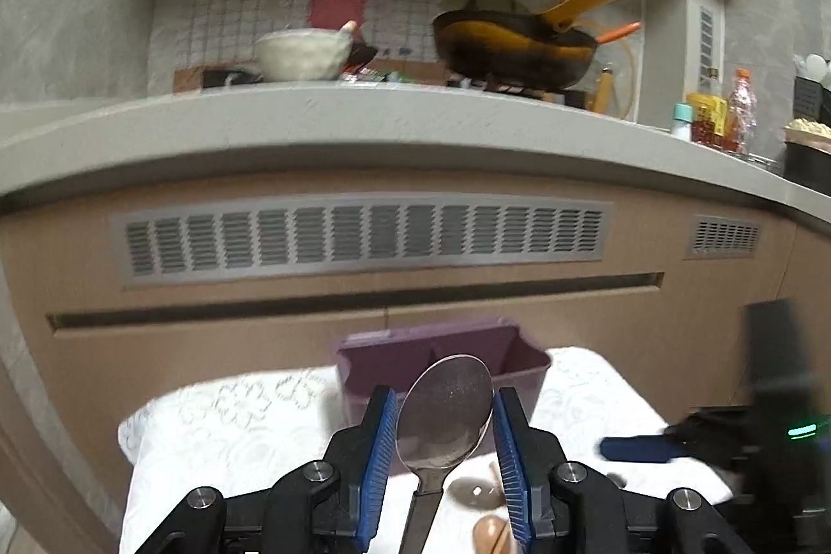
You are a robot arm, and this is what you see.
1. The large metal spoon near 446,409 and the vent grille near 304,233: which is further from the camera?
The vent grille, I'd say.
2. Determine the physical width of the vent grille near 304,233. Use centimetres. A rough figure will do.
Maybe 8 cm.
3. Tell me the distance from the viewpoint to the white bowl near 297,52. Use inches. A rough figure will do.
That's 14 in.
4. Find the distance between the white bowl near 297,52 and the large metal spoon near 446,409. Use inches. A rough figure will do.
~16 in
